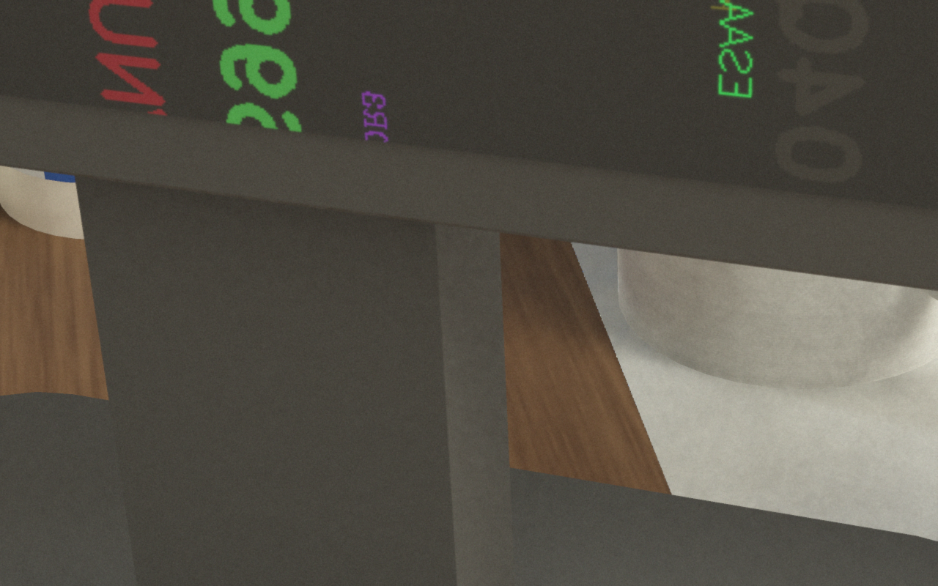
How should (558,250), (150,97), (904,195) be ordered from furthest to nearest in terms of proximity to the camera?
1. (558,250)
2. (150,97)
3. (904,195)

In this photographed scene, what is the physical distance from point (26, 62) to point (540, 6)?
0.245ft

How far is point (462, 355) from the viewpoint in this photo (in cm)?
32.2

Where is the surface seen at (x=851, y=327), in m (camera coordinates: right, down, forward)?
(0.077, 0.007, 0.449)

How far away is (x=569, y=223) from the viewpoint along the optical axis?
0.931 ft

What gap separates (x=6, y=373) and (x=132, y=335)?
15.3 centimetres

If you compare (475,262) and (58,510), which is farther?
(58,510)

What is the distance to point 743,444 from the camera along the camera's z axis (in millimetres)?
440

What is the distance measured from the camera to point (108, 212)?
1.052ft

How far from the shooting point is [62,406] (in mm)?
445

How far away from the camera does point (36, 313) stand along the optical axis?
497 mm

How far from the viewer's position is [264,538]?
34.3 centimetres

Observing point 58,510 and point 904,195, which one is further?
point 58,510

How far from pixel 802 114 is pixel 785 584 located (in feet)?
0.466

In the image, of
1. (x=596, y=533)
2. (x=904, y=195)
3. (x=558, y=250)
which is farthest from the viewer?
(x=558, y=250)

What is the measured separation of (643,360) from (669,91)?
8.02 inches

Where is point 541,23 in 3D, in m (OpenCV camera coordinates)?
(0.009, -0.033, 0.270)

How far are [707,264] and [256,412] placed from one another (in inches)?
5.70

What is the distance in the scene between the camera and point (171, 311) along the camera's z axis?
32.6 cm

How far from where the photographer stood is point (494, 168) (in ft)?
0.930

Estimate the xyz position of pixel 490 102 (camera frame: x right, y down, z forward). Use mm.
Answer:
(3, -24, 278)

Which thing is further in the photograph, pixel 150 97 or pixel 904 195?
pixel 150 97

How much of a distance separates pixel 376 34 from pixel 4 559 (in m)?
0.164
